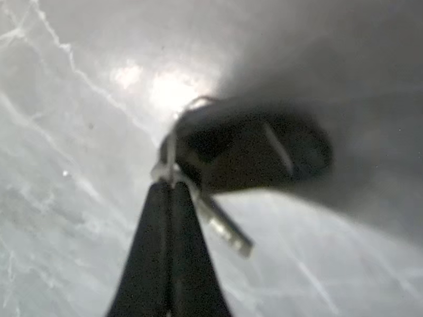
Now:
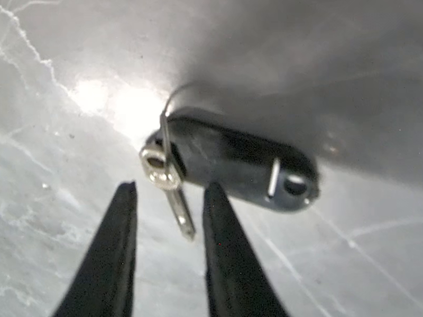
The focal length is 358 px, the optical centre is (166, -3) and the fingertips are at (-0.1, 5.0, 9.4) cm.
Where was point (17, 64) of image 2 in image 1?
[37, 47]
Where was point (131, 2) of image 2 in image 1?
out of view
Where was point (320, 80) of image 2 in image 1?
[374, 88]
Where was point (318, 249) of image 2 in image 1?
[362, 284]
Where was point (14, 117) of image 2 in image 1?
[35, 100]
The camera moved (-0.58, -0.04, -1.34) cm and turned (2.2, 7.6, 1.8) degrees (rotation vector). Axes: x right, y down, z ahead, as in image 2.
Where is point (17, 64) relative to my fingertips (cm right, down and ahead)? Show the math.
In image 1: (37, 47)
Lens distortion: small
Without the rotation = (37, 47) rotated by (-2.2, -7.6, -1.8) degrees = (-19, 70)
Disparity in x = -19 - 17 = -36 px
Pixels from centre = -19 - 166 = -185 px
Depth = (focal length · move right - pixels from centre · move ahead) / disparity = (358 · (-0.58) - (-185) · (-1.34)) / (-36) = (-207.64 - 247.9) / (-36) = -455.54 / (-36) = 12.7 cm
Right of the camera ≈ -5.3 cm
Down from the camera ≈ 2.2 cm
Offset = (right, down, depth) - fingertips = (-5.3, 2.2, 12.7) - (-0.1, 5.0, 9.4) = (-5.2, -2.8, 3.3) cm
If I closed now, would that point be between the fingertips? no
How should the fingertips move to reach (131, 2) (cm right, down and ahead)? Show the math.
In image 1: out of view, so can't triangulate
Estimated depth ≈ 10.7 cm
Right of the camera = (x - centre x) · depth / focal length = (131 - 166) · 10.7 / 358 = -1.0 cm
Down from the camera = (y - centre y) · depth / focal length = (2 - (-3)) · 10.7 / 358 = 0.1 cm
Offset = (right, down, depth) - fingertips = (-1.0, 0.1, 10.7) - (-0.1, 5.0, 9.4) = (-0.9, -4.9, 1.3) cm
If I closed now, would that point be between the fingertips? no
